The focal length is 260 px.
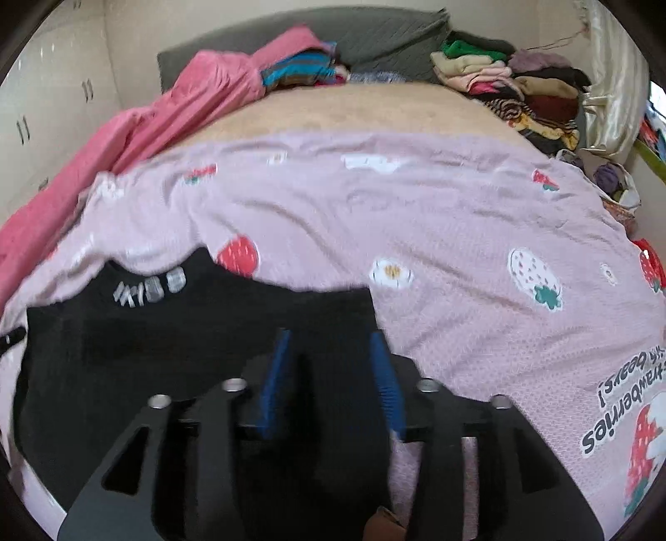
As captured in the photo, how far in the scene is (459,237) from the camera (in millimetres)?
219

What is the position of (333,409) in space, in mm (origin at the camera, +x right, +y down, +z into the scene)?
(1, 70, 117)

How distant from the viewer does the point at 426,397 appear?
0.218ft

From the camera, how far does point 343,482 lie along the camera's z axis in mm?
89

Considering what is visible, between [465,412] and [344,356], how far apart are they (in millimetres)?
85

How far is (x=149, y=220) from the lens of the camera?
0.290m

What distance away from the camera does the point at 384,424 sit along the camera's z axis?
0.369 ft

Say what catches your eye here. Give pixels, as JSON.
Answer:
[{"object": "grey headboard", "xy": [374, 37]}]

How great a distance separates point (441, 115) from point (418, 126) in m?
0.193

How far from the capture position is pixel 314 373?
0.433ft

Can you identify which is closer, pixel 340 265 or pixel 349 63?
pixel 340 265

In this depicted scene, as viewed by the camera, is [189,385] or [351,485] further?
[189,385]

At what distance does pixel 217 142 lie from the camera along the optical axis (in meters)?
0.470

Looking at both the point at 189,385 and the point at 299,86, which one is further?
the point at 299,86

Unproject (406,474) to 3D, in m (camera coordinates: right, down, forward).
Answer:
(0.041, 0.109, 0.102)

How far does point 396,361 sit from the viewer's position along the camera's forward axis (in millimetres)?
87

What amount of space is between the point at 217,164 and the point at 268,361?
16.86 inches

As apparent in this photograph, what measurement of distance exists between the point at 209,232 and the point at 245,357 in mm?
162
